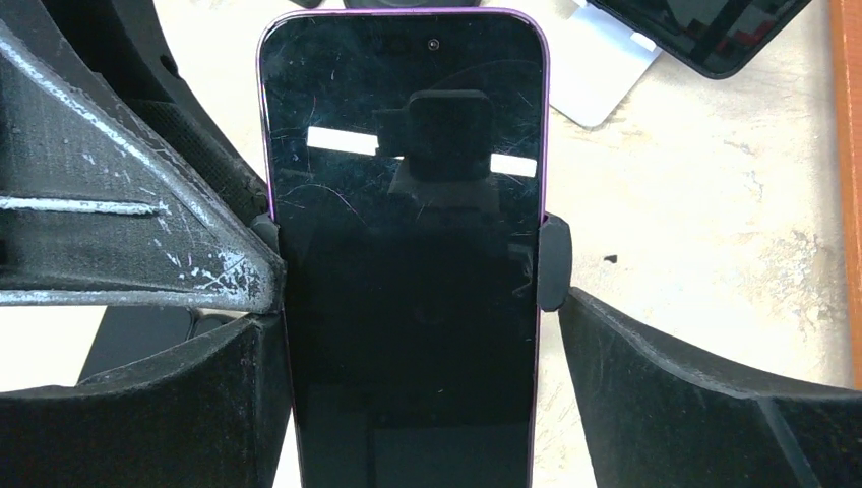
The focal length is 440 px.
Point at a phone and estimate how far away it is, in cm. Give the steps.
Location: (405, 90)
Endpoints: (282, 248), (537, 248)
Size in the image = 537 - 282 = 255 px
Real size ≈ 6.4 cm
Depth = focal length * real size / size in the image = 440 * 6.4 / 255 = 11.0 cm
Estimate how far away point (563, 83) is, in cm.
30.9
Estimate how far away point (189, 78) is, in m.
0.35
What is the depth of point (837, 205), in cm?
28.0
